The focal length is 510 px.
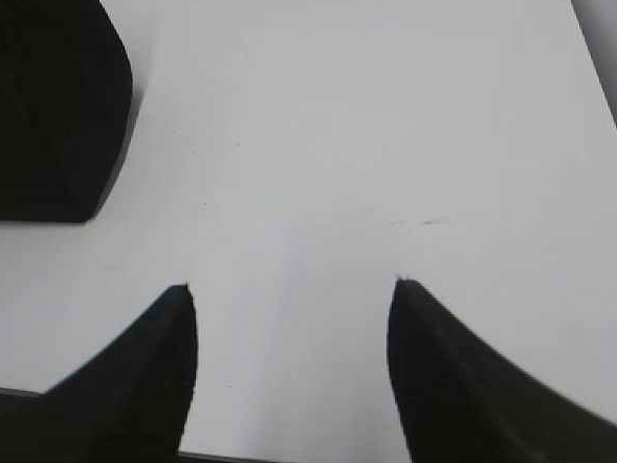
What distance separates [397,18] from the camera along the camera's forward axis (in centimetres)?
52.2

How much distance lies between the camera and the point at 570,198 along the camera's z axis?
1.357 ft

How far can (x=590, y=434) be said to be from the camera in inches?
2.60

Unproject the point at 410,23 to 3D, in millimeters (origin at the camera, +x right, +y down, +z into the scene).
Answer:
(102, -210, 518)

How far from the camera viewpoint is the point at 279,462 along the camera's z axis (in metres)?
0.308

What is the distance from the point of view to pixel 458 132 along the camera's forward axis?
17.56 inches

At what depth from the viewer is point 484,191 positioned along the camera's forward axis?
1.361 feet

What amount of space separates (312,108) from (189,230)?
15.9 centimetres

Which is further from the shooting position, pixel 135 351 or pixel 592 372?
pixel 592 372

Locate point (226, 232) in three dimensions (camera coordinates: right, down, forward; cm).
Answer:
(-6.1, 0.0, 38.5)

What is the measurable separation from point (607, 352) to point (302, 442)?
21.1 centimetres

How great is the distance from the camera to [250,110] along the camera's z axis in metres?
0.449

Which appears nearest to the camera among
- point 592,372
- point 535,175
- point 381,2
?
point 592,372

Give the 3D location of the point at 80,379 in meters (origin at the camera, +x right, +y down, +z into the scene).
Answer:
(-0.035, 0.023, 0.080)

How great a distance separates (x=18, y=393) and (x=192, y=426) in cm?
11.1

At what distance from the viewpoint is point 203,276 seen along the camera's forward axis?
36.6 cm

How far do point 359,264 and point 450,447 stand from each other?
0.954 feet

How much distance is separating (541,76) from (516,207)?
15.8cm

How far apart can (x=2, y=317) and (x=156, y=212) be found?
0.404ft

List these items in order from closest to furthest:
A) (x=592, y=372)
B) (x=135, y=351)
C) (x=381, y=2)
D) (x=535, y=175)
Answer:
(x=135, y=351) < (x=592, y=372) < (x=535, y=175) < (x=381, y=2)

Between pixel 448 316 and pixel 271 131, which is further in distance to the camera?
pixel 271 131

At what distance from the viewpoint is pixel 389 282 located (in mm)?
369
